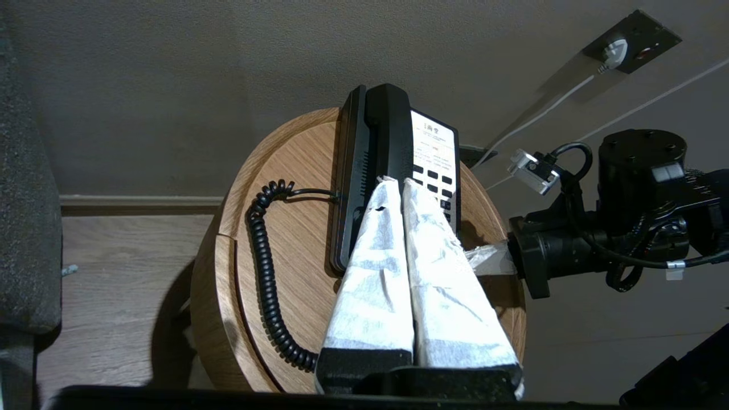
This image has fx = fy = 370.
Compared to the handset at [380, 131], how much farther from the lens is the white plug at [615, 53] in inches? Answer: 8.3 in
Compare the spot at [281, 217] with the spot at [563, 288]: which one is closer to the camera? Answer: the spot at [281, 217]
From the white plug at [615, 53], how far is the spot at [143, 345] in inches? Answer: 40.5 in
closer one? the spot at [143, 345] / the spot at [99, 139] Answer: the spot at [99, 139]
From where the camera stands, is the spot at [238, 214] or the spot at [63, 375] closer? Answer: the spot at [238, 214]
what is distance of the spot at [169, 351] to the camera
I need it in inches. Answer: 30.7 in
